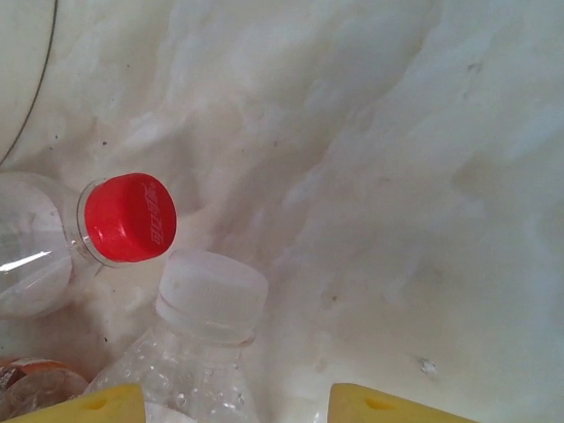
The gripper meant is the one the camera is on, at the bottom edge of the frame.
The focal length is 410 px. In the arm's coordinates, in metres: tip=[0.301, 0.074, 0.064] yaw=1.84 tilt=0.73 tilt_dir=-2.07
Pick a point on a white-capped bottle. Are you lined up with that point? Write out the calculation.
White-capped bottle: at (212, 300)
Where the gripper would land if it went straight down: (321, 357)
Error right in the picture ≈ -0.014 m
Error up in the picture ≈ 0.022 m
Picture right, in the arm's axes = (cos(yaw), sin(yaw)) = (cos(1.84), sin(1.84)) = (-0.266, 0.964)
Picture up, in the arm's axes = (-sin(yaw), cos(yaw)) = (-0.964, -0.266)
Move = error right × picture right + error up × picture up = -0.014 × (-0.266, 0.964) + 0.022 × (-0.964, -0.266) = (-0.017, -0.019) m
Goal = tip + move = (0.301, 0.074) + (-0.017, -0.019) = (0.284, 0.055) m
Distance to move = √((-0.017)² + (-0.019)²) = 0.025 m
Lined up (within 0.02 m)? 0.025 ≥ 0.02, so no
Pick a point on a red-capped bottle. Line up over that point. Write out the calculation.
Red-capped bottle: at (127, 217)
Where the gripper would land if it went straight down: (321, 357)
Error right in the picture ≈ -0.047 m
Error up in the picture ≈ 0.047 m
Picture right, in the arm's axes = (cos(yaw), sin(yaw)) = (cos(1.84), sin(1.84)) = (-0.266, 0.964)
Picture up, in the arm's axes = (-sin(yaw), cos(yaw)) = (-0.964, -0.266)
Move = error right × picture right + error up × picture up = -0.047 × (-0.266, 0.964) + 0.047 × (-0.964, -0.266) = (-0.033, -0.058) m
Goal = tip + move = (0.301, 0.074) + (-0.033, -0.058) = (0.268, 0.016) m
Distance to move = √((-0.033)² + (-0.058)²) = 0.067 m
Lined up to begin with (within 0.02 m)? 0.067 ≥ 0.02, so no
